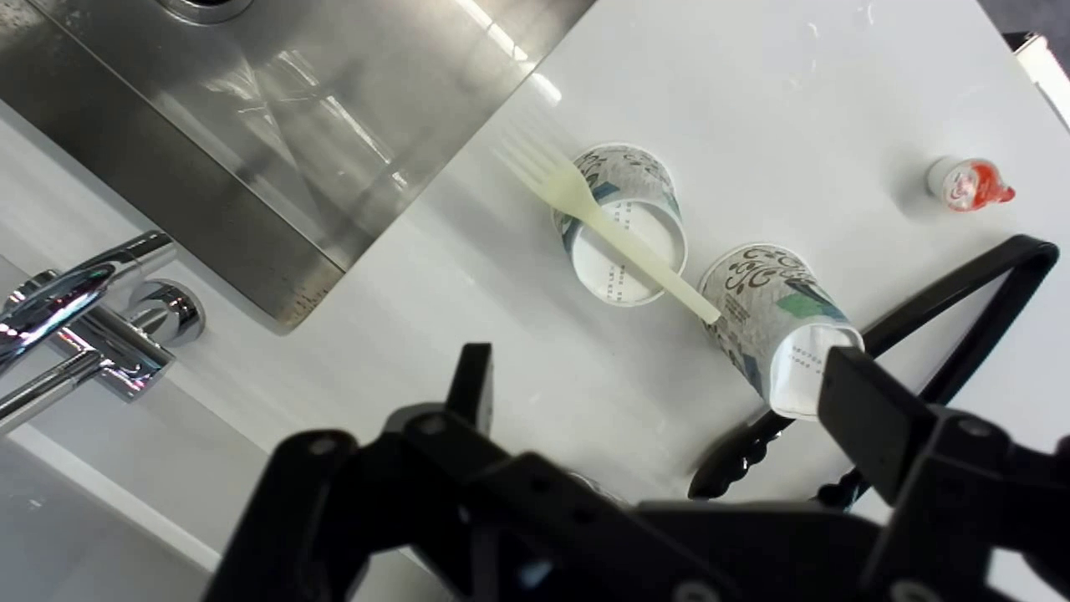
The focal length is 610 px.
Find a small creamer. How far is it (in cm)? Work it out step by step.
Position in the image: (965, 185)
Edge pixels: (970, 159), (970, 211)
Size in pixels = 211 - 159 = 52 px
Actual size ≈ 3.3 cm
Depth = focal length × actual size / size in pixels = 610 × 3.3 / 52 = 38.7 cm
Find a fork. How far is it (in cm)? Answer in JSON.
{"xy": [631, 247], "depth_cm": 32.0}
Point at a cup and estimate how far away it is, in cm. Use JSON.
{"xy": [639, 181], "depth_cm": 34.2}
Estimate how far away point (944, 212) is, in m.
0.419
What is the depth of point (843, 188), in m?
0.416
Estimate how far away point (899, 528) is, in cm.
8.2
